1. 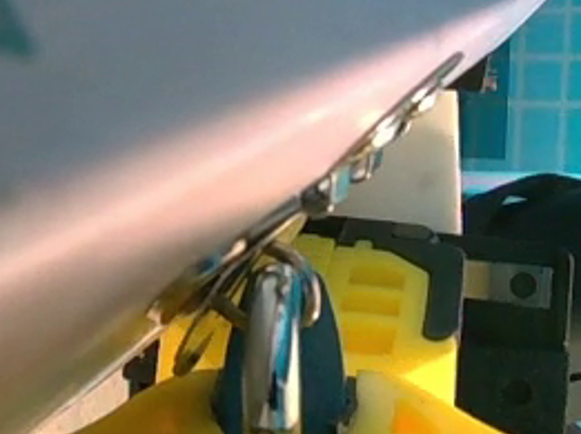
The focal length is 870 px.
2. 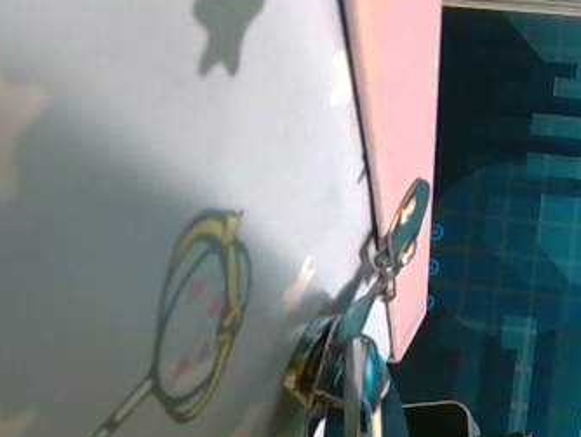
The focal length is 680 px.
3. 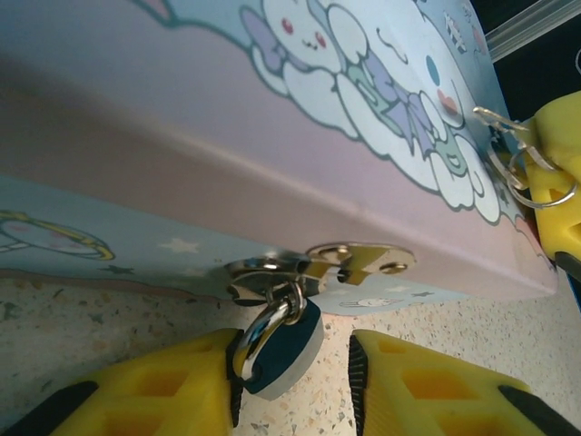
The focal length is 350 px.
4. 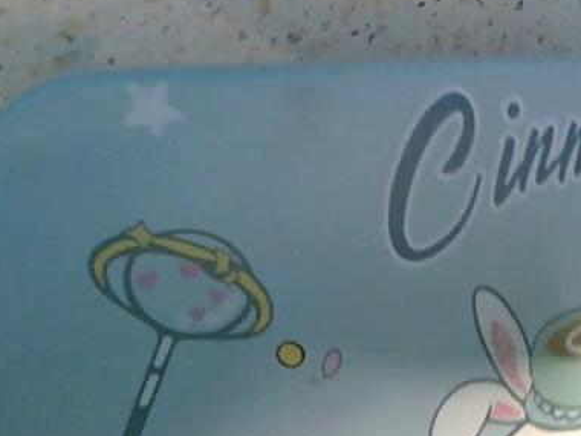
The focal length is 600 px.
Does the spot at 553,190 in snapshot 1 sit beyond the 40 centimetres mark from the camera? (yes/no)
no
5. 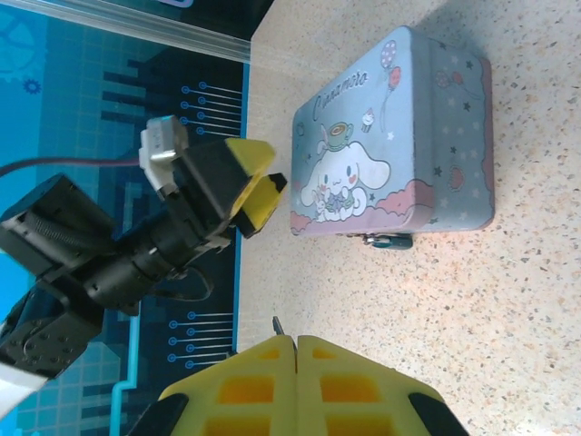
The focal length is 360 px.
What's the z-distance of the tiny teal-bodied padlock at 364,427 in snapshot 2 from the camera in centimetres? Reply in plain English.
7.6 centimetres.
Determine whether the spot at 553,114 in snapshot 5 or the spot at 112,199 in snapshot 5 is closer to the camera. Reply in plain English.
Pretty sure it's the spot at 553,114 in snapshot 5.
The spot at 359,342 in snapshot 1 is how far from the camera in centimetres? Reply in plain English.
Maybe 14.3 centimetres.
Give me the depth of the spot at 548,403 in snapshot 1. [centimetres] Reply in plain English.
The camera is 19.5 centimetres from the spot at 548,403 in snapshot 1.
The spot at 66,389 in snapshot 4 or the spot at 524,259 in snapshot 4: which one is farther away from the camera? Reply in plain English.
It's the spot at 524,259 in snapshot 4.
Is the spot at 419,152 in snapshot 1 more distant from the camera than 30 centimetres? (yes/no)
no
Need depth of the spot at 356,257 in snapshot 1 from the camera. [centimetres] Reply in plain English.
I'd estimate 17.1 centimetres.
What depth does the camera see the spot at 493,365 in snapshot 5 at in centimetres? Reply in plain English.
It's 23.1 centimetres away.
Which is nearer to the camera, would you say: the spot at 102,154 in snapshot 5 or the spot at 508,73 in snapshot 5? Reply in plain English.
The spot at 508,73 in snapshot 5 is closer.
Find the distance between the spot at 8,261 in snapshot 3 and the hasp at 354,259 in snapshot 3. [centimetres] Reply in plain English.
Roughly 6.6 centimetres in a straight line.
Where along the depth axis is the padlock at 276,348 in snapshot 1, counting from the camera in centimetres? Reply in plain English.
Somewhere near 8.0 centimetres.
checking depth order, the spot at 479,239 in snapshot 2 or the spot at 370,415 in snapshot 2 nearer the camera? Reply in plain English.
The closer one is the spot at 370,415 in snapshot 2.
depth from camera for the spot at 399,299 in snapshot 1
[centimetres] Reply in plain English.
15.7 centimetres or so.
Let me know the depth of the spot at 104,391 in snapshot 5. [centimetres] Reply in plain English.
Maybe 72.8 centimetres.
